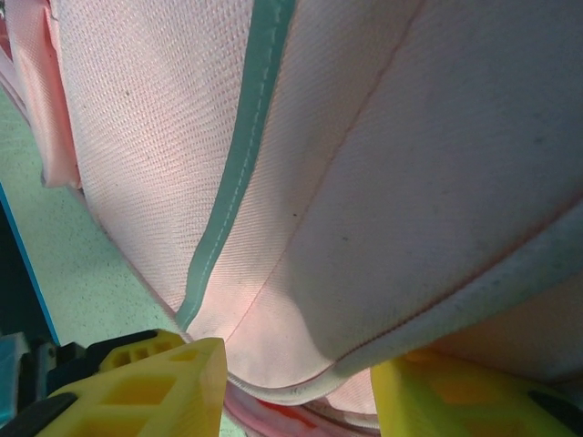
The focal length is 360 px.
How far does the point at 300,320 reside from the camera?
0.107m

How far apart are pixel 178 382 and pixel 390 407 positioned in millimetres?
45

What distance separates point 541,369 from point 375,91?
0.061m

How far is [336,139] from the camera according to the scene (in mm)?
75

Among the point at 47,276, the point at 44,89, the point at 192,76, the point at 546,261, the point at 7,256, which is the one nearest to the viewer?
the point at 546,261

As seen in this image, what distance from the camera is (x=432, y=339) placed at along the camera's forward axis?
0.073 m

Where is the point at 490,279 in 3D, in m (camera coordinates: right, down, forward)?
(0.034, 0.010, 0.062)

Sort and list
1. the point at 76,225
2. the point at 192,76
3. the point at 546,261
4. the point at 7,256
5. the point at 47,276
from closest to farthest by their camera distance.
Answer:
1. the point at 546,261
2. the point at 192,76
3. the point at 76,225
4. the point at 47,276
5. the point at 7,256

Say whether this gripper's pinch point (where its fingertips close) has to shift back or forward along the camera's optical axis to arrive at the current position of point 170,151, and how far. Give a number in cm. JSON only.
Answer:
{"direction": "forward", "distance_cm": 2.2}

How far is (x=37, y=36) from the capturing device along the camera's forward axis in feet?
0.440

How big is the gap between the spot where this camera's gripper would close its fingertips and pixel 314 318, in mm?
12

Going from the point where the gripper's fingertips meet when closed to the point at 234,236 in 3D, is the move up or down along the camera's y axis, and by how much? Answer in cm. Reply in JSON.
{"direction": "up", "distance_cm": 3.0}

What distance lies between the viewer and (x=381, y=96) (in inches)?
2.61

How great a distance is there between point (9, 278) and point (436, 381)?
2.669ft

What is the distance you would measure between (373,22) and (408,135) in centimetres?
2.1

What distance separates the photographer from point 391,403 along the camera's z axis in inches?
2.99

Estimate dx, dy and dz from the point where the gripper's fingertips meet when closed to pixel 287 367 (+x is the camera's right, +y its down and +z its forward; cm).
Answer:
(-0.3, 1.5, 2.7)

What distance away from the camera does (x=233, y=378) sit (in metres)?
0.150

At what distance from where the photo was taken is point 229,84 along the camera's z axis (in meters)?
0.088

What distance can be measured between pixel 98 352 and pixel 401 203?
0.209m

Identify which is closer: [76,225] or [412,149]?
[412,149]

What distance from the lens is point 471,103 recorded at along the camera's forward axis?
5.7 cm

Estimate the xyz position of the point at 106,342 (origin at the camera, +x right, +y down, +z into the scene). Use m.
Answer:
(-0.112, 0.072, 0.212)

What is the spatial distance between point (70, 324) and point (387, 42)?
65.9 cm

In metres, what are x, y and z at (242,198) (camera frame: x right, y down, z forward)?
(-0.014, -0.007, 0.102)

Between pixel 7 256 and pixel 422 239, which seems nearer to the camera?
pixel 422 239

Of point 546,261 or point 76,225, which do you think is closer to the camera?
point 546,261
